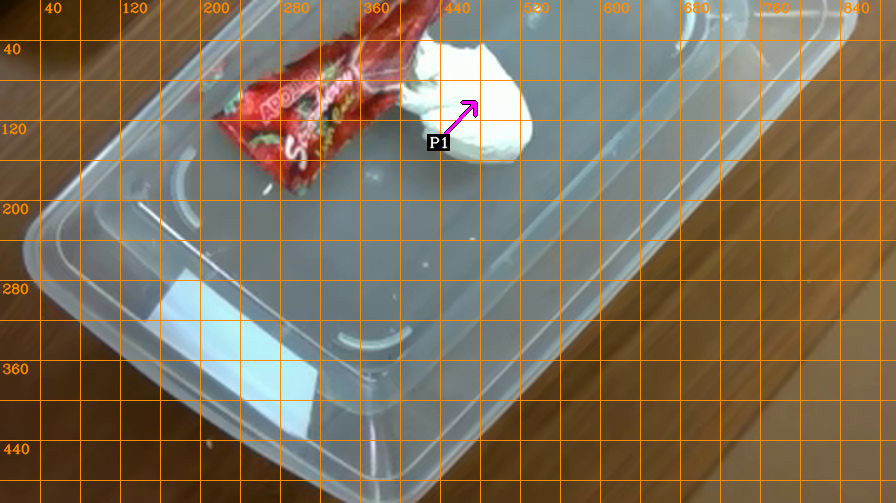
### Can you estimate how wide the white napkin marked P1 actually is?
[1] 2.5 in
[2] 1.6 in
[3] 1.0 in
1

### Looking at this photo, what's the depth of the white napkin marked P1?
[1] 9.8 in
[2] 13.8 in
2

